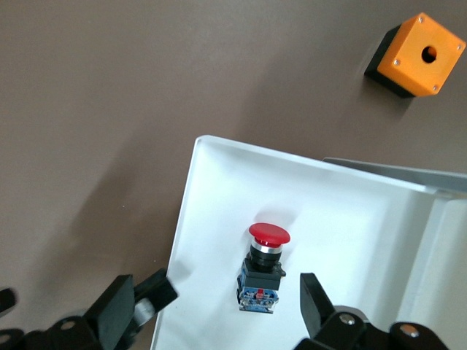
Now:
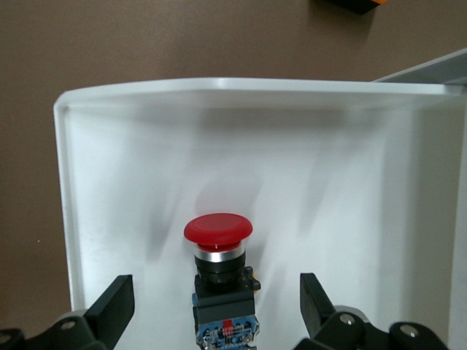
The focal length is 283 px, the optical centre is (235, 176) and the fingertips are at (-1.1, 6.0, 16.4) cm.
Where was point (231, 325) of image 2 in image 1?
[262, 293]
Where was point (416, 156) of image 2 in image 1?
[406, 219]
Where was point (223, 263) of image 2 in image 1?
[267, 254]
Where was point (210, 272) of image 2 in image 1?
[258, 257]
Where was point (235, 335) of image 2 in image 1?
[263, 299]
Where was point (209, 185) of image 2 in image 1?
[269, 204]
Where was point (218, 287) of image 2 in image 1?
[260, 268]
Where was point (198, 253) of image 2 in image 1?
[254, 244]
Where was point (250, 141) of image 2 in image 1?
[301, 185]
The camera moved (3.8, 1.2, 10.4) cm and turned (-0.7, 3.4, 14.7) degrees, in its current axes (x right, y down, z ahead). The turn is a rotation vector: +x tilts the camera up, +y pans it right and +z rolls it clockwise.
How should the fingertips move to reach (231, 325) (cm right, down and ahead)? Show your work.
In image 1: (262, 293)
Lens distortion: small
Corrected for the turn = (262, 293) rotated by (0.7, -3.4, -14.7) degrees = (273, 280)
Parallax in y = 280 − 325 = -45 px
Pixels from centre = 280 − 176 = 104 px
Depth = (focal length × move down − pixels from centre × move ahead) ÷ parallax = (283 × 1.2 − 104 × 10.4) ÷ (-45) = (339.6 − 1081.6) ÷ (-45) = -742 ÷ (-45) = 16.5 cm
Right of the camera = (x − centre x) × depth ÷ focal length = (231 − 235) × 16.5 ÷ 283 = -0.2 cm
Down from the camera = (y − centre y) × depth ÷ focal length = (325 − 176) × 16.5 ÷ 283 = 8.7 cm
From the fingertips = (right, down, depth) − fingertips = (-0.2, 8.7, 16.5) − (-1.1, 6.0, 16.4) = (0.9, 2.7, 0.1) cm
Between the fingers? no
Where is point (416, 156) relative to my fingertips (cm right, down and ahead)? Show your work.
In image 1: (406, 219)
Lens distortion: small
Corrected for the turn = (406, 219) rotated by (0.7, -3.4, -14.7) degrees = (388, 173)
Parallax in x = 388 − 416 = -28 px
Pixels from centre = 388 − 235 = 153 px
Depth = (focal length × move right − pixels from centre × move ahead) ÷ parallax = (283 × 3.8 − 153 × 10.4) ÷ (-28) = (1075.4 − 1591.2) ÷ (-28) = -515.8 ÷ (-28) = 18.4 cm
Right of the camera ≈ 11.9 cm
Down from the camera ≈ -1.3 cm
From the fingertips = (right, down, depth) − fingertips = (11.9, -1.3, 18.4) − (-1.1, 6.0, 16.4) = (13.0, -7.3, 2.0) cm
Between the fingers? no
